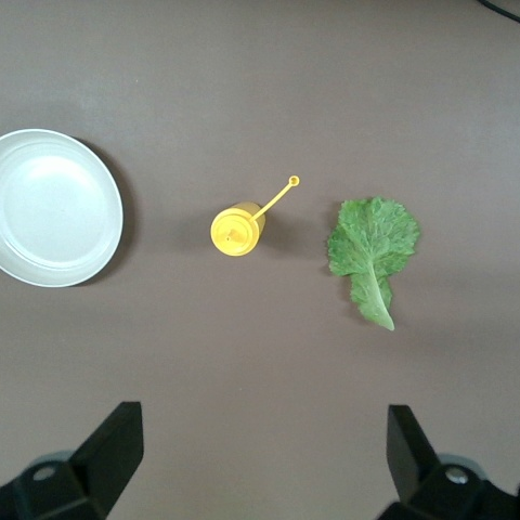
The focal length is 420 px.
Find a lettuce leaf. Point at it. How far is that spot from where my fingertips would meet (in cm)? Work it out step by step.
Where the fingertips would meet: pixel (268, 414), depth ≈ 16.4 cm
Lettuce leaf: pixel (374, 237), depth ≈ 53.8 cm
Ahead = object depth − fingertip depth = 53.8 − 16.4 = 37.4 cm
Right of the fingertips ≈ 11.1 cm
Down from the fingertips ≈ -9.1 cm
Total distance = √(ahead² + right² + down²) = √(37.4² + 11.1² + (-9.1)²) = 40.1 cm
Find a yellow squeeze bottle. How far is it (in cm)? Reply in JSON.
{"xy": [239, 224], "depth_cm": 40.1}
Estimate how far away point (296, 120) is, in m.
0.527
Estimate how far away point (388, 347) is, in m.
0.588
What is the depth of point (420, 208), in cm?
55.0
